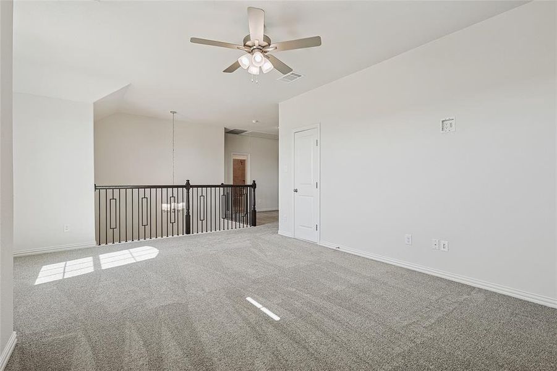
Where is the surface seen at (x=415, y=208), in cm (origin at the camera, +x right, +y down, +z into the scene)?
(170, 28, 327)

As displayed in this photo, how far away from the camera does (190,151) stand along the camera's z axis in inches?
293

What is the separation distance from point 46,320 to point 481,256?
400 cm

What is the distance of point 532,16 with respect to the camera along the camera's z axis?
240 centimetres

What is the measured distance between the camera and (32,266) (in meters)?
3.43

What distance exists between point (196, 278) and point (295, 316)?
1.38 meters

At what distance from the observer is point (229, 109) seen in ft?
19.5

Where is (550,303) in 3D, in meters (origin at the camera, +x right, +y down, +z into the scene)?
(2.39, 1.04, 2.32)

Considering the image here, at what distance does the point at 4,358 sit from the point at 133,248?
9.51 ft

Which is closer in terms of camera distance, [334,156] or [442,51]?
[442,51]

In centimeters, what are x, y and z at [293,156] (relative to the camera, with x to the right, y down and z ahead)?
(29, -57, 517)

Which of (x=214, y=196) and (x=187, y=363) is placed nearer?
(x=187, y=363)

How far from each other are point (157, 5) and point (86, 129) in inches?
117

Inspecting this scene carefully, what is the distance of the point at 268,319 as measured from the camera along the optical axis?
210 cm

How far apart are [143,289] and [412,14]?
12.5 ft

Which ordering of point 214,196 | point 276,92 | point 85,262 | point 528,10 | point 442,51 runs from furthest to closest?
point 214,196
point 276,92
point 85,262
point 442,51
point 528,10

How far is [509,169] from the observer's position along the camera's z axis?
2.54 m

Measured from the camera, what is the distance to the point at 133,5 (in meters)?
2.39

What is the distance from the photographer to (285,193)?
540 cm

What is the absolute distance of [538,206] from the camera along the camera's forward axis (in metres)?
2.40

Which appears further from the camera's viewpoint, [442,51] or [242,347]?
[442,51]

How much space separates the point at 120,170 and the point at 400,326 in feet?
21.8

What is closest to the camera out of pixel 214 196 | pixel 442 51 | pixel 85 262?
pixel 442 51
